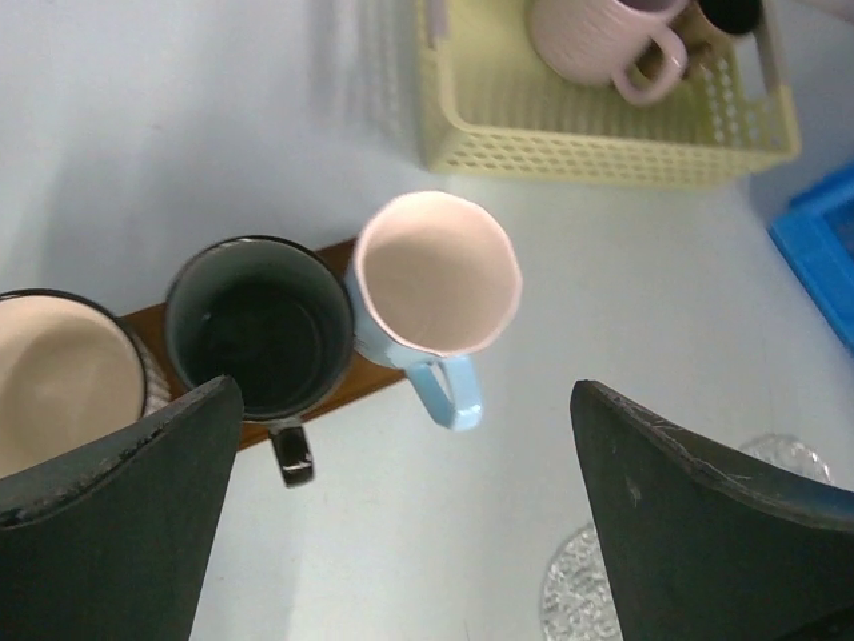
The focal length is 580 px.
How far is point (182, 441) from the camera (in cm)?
11.1
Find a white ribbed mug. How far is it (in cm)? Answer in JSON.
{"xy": [589, 34], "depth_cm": 44.3}
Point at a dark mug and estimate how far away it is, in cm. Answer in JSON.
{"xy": [259, 310], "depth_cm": 35.1}
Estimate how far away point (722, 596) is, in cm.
7.8
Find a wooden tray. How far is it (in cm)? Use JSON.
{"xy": [370, 377], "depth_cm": 37.4}
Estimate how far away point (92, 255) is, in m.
0.36
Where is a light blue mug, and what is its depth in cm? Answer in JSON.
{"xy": [433, 281], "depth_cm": 35.8}
